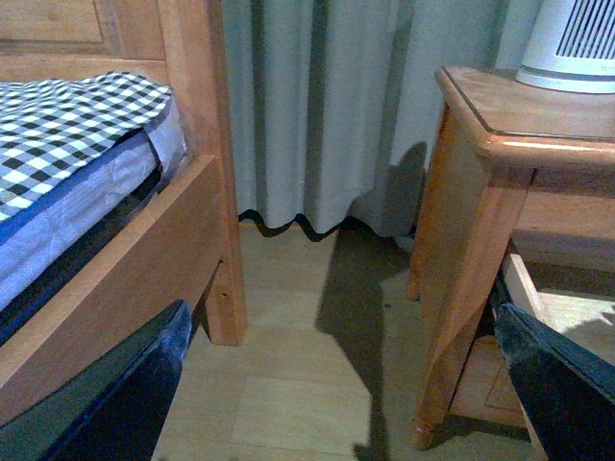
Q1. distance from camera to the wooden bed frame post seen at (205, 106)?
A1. 48.1 centimetres

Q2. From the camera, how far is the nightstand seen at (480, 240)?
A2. 38.7 centimetres

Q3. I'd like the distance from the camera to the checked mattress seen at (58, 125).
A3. 32.9 centimetres

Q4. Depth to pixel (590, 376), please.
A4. 7.2 centimetres

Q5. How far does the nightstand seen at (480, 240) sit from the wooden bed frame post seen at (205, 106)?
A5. 36.0 centimetres

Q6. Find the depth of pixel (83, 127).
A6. 34.1 centimetres

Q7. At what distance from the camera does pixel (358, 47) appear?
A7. 80.1 centimetres

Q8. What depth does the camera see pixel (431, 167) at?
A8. 65.4 centimetres

